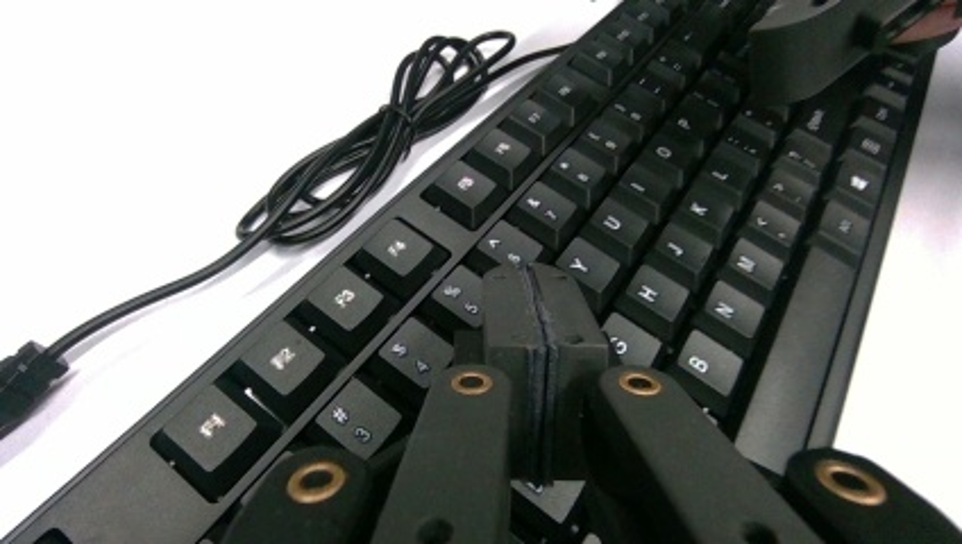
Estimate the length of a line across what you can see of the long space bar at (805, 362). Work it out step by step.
True size ≈ 1.6 cm
Edge pixels: (772, 350), (827, 371)
Size in the image = √((827 − 772)² + (371 − 350)²) = 59 px
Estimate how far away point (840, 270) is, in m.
0.144
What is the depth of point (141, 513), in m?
0.092
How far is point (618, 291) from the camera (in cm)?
13.5
